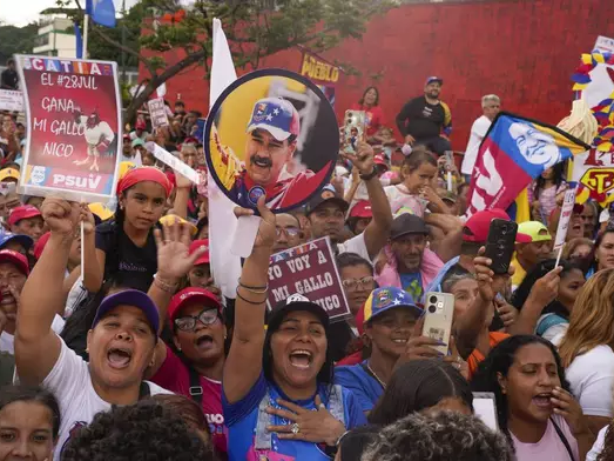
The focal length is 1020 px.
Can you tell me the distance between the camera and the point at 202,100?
2600cm

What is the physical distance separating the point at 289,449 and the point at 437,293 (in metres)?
0.96

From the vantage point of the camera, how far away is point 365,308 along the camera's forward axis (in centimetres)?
520

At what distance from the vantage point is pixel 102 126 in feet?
16.8

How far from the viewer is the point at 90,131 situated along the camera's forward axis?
16.6 feet

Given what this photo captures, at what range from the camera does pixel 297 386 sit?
4.29 metres

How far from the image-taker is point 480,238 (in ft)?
20.4

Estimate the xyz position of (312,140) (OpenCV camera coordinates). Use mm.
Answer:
(26, -406, 4623)

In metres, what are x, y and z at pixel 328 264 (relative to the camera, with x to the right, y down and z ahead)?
(0.11, 0.18, 5.44)

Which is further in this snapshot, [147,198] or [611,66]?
[611,66]

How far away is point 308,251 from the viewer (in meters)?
5.47

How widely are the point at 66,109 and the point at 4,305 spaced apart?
43.0 inches

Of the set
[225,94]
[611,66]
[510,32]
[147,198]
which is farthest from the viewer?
[510,32]

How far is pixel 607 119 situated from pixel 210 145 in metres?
4.78

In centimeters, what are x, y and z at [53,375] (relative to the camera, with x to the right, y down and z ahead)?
(-96, 55, 384)

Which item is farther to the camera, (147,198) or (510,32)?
(510,32)

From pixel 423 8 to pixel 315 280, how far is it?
49.3 ft

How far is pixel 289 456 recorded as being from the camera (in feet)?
13.5

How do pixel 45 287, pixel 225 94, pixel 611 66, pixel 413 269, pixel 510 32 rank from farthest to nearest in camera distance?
pixel 510 32 → pixel 611 66 → pixel 413 269 → pixel 225 94 → pixel 45 287

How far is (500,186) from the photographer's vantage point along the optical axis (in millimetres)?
7158

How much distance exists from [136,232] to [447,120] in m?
9.48

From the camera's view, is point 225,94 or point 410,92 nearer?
point 225,94

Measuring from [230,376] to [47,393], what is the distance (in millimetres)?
763
